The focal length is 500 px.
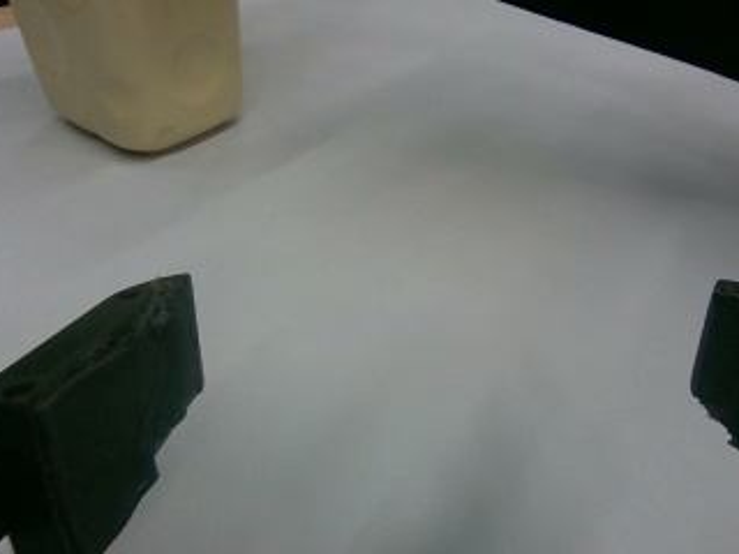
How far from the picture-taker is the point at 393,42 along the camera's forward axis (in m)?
0.429

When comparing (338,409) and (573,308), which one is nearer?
(338,409)

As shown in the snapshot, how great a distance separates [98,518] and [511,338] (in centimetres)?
17.0

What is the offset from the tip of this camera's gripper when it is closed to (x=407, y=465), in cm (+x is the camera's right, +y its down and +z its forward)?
(-0.4, 5.4, 5.0)

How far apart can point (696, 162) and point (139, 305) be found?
0.381m

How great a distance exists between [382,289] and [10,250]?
0.152 meters

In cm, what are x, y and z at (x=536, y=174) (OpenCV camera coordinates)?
(10.3, -6.3, 30.1)

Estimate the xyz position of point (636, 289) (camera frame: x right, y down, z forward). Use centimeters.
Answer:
(13.0, 0.6, 23.6)

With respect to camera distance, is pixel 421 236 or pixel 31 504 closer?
pixel 31 504

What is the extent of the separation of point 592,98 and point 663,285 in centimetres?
21.8

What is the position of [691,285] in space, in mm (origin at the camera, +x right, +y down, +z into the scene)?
(163, 4, 243)

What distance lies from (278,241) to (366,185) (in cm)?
6.5

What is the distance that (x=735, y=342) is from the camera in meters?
0.075

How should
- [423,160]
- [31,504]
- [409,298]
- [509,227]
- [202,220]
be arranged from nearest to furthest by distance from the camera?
[31,504], [409,298], [202,220], [509,227], [423,160]

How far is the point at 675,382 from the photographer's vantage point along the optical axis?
19.8 centimetres

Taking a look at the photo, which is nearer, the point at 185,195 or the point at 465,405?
the point at 465,405

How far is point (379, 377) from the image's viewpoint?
18.6 centimetres

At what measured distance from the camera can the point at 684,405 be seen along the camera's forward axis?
190 mm

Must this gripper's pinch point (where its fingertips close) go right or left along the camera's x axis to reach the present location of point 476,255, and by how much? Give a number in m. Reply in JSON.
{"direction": "right", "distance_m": 0.036}

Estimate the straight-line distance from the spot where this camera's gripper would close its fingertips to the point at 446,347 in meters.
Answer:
0.090

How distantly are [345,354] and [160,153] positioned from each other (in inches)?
6.34

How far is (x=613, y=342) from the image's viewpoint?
210mm

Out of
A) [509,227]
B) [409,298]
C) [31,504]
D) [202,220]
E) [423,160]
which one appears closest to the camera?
[31,504]

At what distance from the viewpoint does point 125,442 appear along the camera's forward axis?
69 mm

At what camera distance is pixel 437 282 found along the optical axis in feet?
0.738

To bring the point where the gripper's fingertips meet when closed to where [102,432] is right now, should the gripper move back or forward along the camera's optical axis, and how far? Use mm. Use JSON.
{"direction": "back", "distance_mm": 48}

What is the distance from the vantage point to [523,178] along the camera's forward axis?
0.972 ft
